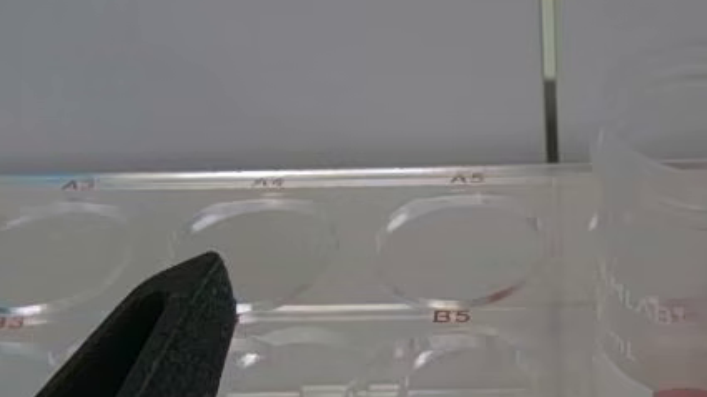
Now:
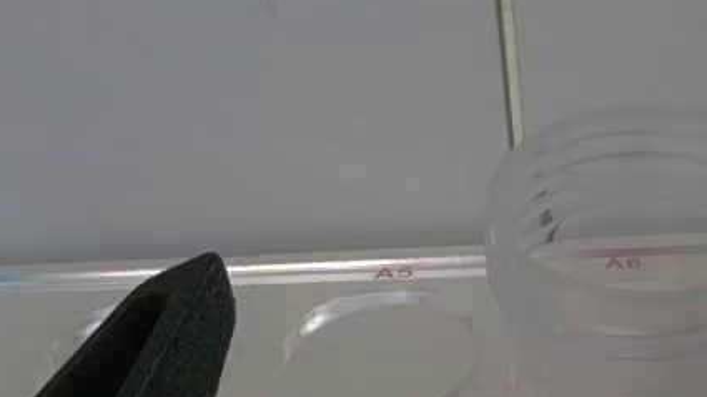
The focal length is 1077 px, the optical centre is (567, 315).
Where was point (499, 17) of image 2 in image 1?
out of view
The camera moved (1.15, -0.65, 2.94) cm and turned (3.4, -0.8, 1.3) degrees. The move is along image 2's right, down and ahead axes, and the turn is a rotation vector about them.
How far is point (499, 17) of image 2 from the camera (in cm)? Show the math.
Match in image 1: out of view, so can't triangulate
Estimated depth: about 26.9 cm
